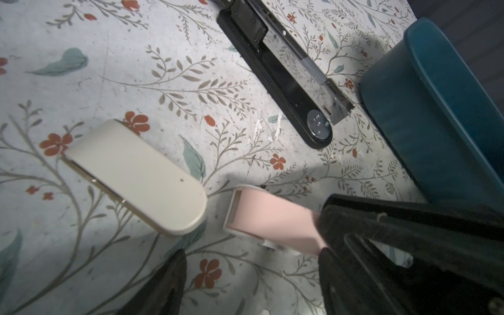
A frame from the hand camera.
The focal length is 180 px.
If the camera image were flipped horizontally, on which side of the cream stapler at (x=136, y=177) would the pink stapler at (x=267, y=220) appear, left or right?
left

Suppose the pink stapler at (x=267, y=220) is pushed on its left side, camera view. Does it slide toward the cream stapler at (x=136, y=177)?
no

